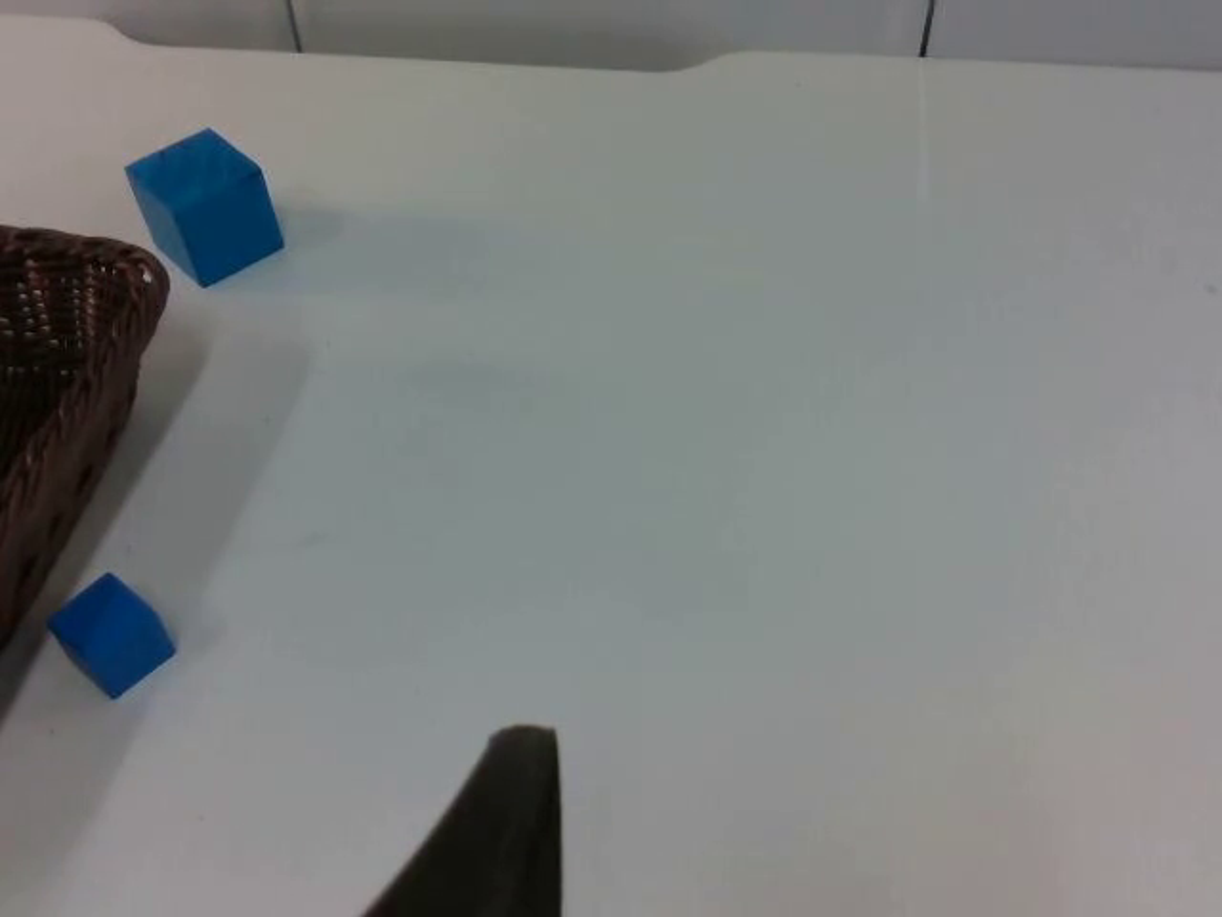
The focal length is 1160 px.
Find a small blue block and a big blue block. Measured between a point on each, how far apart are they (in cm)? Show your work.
Small blue block: pixel (111, 635), depth ≈ 43.0 cm
Big blue block: pixel (201, 191), depth ≈ 57.0 cm
Offset across the image ≈ 19.9 cm
Depth offset = 57.0 − 43.0 = 14.0 cm
Total distance = √(offset across the image² + depth offset²) = √(19.9² + 14.0²) = 24.3 cm
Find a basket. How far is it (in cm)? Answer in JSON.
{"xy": [83, 300], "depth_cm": 51.5}
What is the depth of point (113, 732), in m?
0.434
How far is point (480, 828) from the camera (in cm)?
9.4
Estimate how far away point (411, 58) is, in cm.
77.2
